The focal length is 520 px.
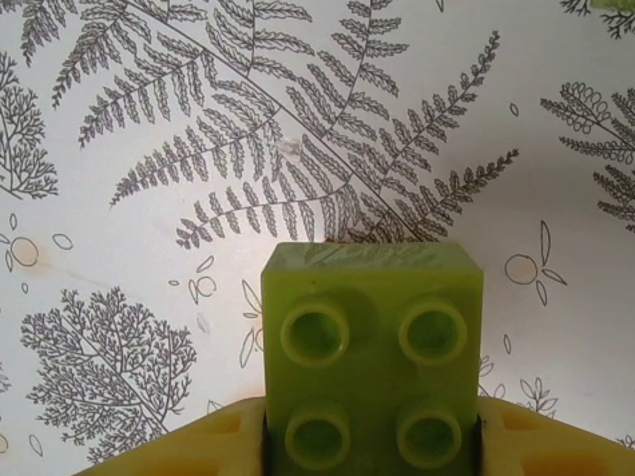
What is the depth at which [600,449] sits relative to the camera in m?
0.068

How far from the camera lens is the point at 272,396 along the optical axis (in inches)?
3.19

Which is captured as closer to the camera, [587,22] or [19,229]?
[587,22]

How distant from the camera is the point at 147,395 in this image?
0.552 ft

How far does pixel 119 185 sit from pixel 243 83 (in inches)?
1.84

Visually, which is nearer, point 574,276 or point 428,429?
point 428,429

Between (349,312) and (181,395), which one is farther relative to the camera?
(181,395)

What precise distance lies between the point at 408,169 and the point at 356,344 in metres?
0.066

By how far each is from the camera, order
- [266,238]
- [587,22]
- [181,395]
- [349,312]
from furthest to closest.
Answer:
[181,395] → [266,238] → [587,22] → [349,312]

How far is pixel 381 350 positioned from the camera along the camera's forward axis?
7.8 cm

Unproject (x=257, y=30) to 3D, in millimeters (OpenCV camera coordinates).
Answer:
(-15, -52, 131)

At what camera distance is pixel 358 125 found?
0.132 m

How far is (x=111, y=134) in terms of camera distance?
0.484 feet

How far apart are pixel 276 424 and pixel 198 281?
7.8 centimetres

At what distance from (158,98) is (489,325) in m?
0.107

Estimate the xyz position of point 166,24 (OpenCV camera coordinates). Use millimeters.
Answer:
(-39, -55, 136)

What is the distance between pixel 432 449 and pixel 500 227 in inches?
2.71

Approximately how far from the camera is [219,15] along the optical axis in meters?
0.132

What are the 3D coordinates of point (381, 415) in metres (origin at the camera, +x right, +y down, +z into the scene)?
(0.010, 0.027, 0.080)

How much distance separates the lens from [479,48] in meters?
0.120

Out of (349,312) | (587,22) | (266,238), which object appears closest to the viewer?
(349,312)

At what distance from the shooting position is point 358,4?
0.407ft
